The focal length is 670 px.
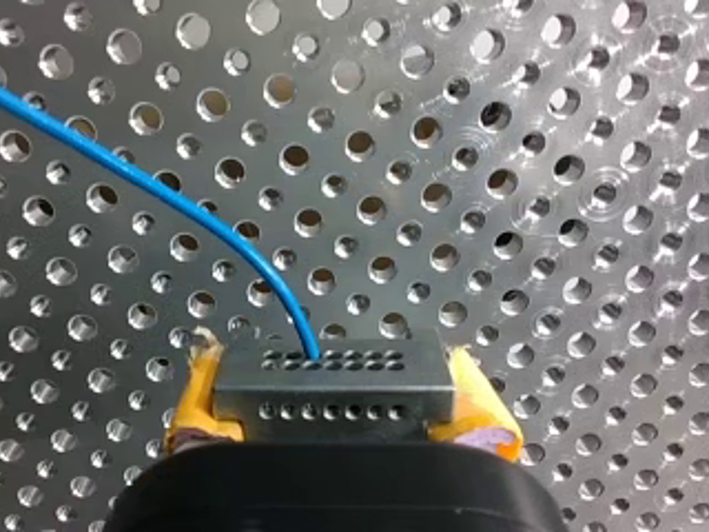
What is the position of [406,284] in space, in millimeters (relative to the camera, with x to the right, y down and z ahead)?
(17, 6, 214)

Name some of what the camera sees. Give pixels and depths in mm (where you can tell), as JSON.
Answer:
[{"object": "blue cable", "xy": [125, 167]}, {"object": "grey connector block", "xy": [333, 389], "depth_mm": 117}]

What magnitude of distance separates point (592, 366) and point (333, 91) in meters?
0.126

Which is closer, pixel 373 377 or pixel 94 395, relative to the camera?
pixel 373 377

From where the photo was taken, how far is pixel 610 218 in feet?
0.694

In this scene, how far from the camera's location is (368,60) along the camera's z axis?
190 mm

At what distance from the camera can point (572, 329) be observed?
0.734ft

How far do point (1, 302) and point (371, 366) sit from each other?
0.463ft

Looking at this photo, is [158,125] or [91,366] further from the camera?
[91,366]

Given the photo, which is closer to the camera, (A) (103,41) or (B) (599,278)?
(A) (103,41)

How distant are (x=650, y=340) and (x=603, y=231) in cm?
4.4

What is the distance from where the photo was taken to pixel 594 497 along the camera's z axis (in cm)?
24.8

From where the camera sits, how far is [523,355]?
229 mm

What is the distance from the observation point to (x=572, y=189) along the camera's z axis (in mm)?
207

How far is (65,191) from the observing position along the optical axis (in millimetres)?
196

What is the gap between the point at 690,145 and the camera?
21.0 centimetres

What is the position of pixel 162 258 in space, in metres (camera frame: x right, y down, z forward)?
(-0.060, -0.002, 0.206)

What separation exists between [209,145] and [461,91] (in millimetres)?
75
